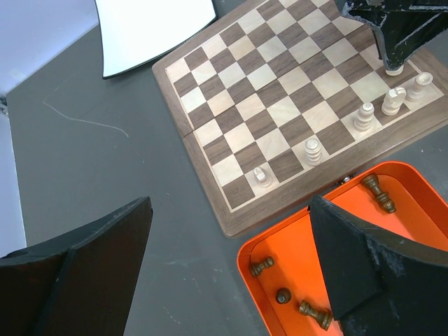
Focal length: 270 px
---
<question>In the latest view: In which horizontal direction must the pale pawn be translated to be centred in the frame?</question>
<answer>left</answer>
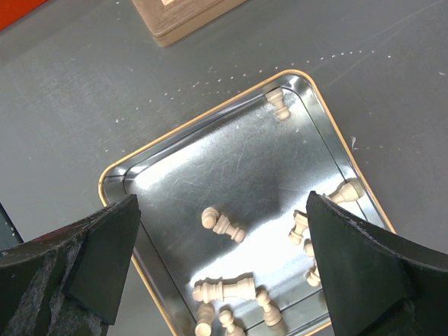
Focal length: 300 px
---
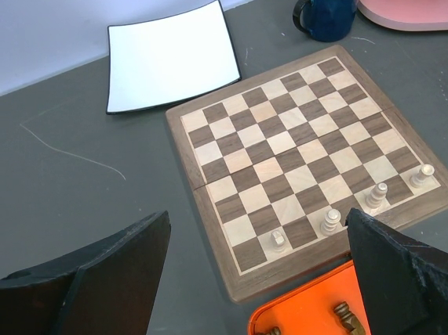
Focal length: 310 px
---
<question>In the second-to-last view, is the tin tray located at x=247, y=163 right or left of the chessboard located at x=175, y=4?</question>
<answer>right</answer>
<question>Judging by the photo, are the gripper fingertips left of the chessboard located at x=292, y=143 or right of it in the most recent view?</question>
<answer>left</answer>
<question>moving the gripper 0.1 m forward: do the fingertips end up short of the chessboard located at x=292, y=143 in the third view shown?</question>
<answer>Yep</answer>
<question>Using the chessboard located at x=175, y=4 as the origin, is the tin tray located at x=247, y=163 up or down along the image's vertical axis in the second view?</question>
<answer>down</answer>
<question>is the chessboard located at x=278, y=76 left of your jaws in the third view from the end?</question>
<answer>Nope</answer>
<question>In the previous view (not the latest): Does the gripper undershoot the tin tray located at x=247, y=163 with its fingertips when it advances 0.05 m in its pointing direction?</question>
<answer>Yep</answer>
